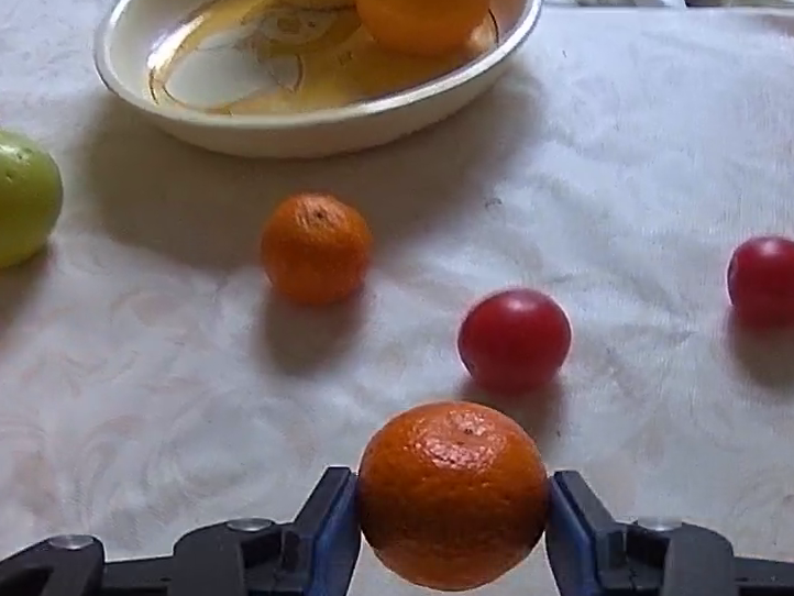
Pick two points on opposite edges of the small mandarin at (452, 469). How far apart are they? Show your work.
Physical size ≈ 3.2 cm
Opposite edges: (450, 401), (457, 592)
Size in the image = √((457 − 450)² + (592 − 401)²) = 191 px
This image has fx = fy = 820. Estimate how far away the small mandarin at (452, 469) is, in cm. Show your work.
Distance = focal length × physical size / size in the image = 820 × 3.2 / 191 = 13.7 cm
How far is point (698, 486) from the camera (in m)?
0.215
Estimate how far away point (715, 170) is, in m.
0.300
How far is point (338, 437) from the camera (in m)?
0.231
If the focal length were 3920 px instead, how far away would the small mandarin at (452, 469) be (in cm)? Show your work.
Distance = focal length × physical size / size in the image = 3920 × 3.2 / 191 = 65.7 cm
